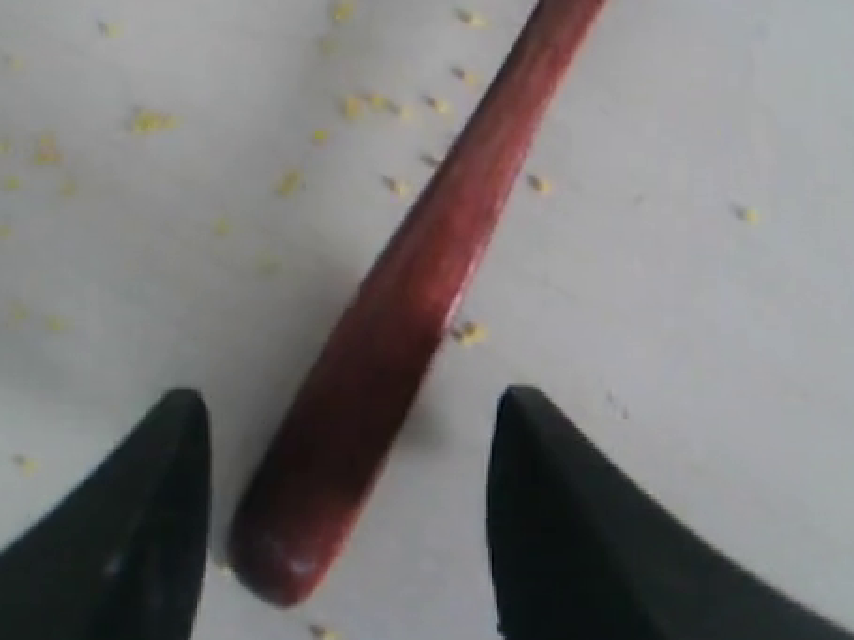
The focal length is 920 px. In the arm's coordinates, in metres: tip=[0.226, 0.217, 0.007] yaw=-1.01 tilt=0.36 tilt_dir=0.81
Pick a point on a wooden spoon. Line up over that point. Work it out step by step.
Wooden spoon: at (305, 500)
Going straight down, the gripper lands at: (356, 438)
Gap right in the image ~ -0.007 m
Gap up in the image ~ -0.009 m
Image right, in the arm's axes = (cos(yaw), sin(yaw)) = (cos(-1.01), sin(-1.01)) = (0.532, -0.847)
Image up, in the arm's axes = (-sin(yaw), cos(yaw)) = (0.847, 0.532)
Move = gap right * image right + gap up * image up = -0.007 * (0.532, -0.847) + (-0.009) * (0.847, 0.532) = (-0.011, 0.001) m
New position = tip + move = (0.226, 0.217) + (-0.011, 0.001) = (0.215, 0.218) m
Distance to move = sqrt((-0.011)**2 + 0.001**2) = 0.011 m
Lined up already (within 0.02 m)? 0.011 < 0.02, so yes
